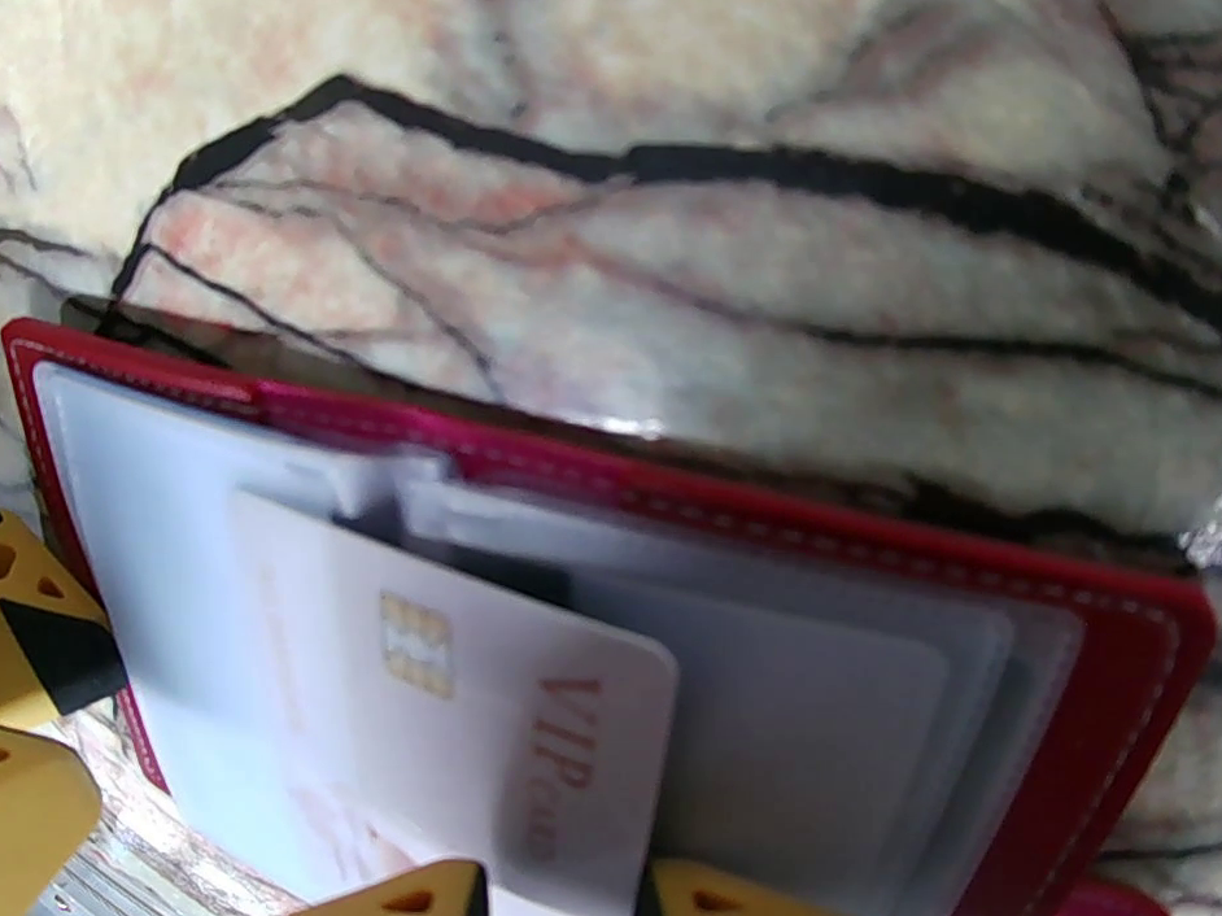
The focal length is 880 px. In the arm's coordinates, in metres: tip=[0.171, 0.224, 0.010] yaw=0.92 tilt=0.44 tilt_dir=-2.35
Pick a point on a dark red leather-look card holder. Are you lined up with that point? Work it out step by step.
Dark red leather-look card holder: at (1148, 628)
Spot straight below the gripper: (589, 826)
Error right in the picture ≈ 0.050 m
Error up in the picture ≈ 0.039 m
Picture right, in the arm's axes = (cos(yaw), sin(yaw)) = (cos(0.92), sin(0.92)) = (0.606, 0.796)
Picture up, in the arm's axes = (-sin(yaw), cos(yaw)) = (-0.796, 0.606)
Move = error right × picture right + error up × picture up = 0.050 × (0.606, 0.796) + 0.039 × (-0.796, 0.606) = (-0.001, 0.063) m
Target = tip + move = (0.171, 0.224) + (-0.001, 0.063) = (0.170, 0.287) m
Length of the move = √((-0.001)² + 0.063²) = 0.063 m
Lined up (within 0.02 m)? 0.063 ≥ 0.02, so no
